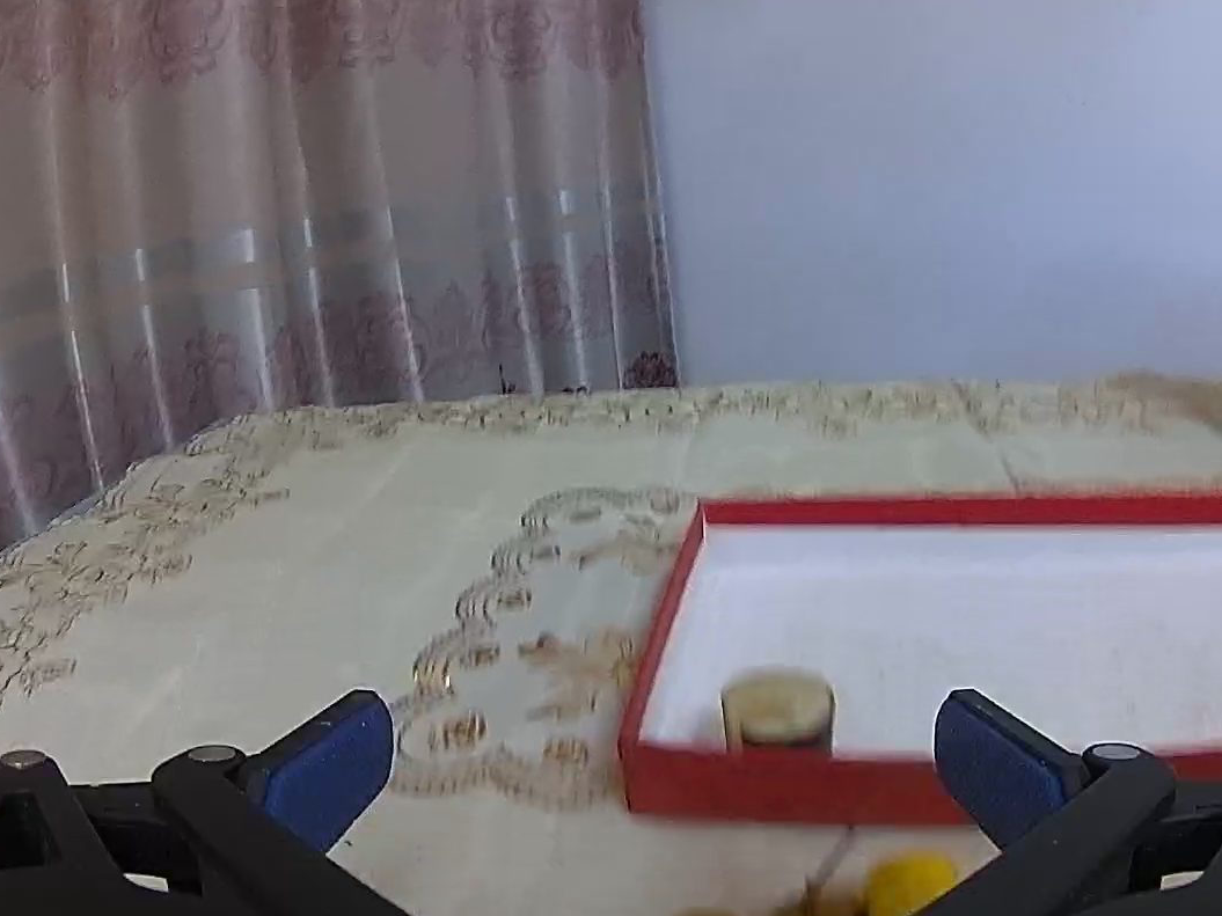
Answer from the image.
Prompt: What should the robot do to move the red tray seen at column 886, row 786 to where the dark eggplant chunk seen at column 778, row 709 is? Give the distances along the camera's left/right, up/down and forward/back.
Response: 31 mm left / 20 mm up / 20 mm forward

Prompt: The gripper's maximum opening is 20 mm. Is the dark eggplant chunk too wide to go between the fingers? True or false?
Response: True

